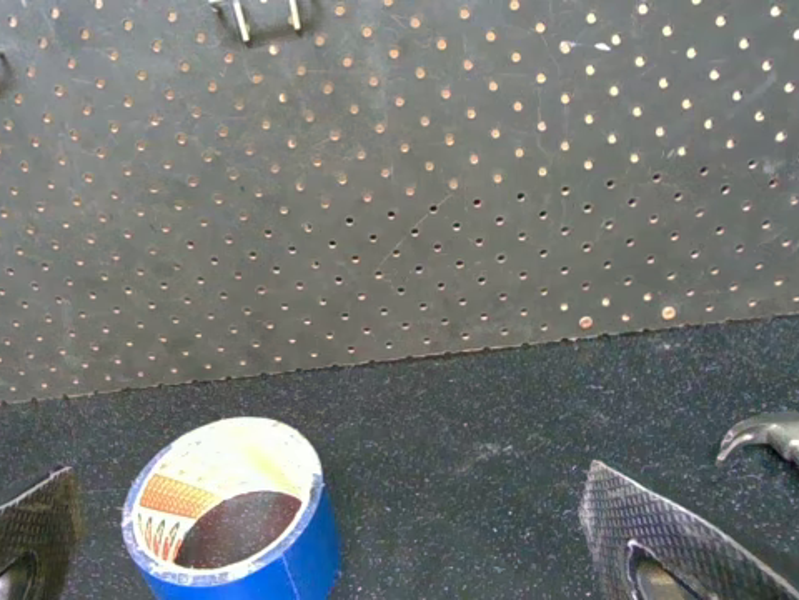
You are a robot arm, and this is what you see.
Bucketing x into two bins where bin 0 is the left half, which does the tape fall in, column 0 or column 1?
column 0
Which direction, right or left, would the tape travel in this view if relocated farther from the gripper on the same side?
left
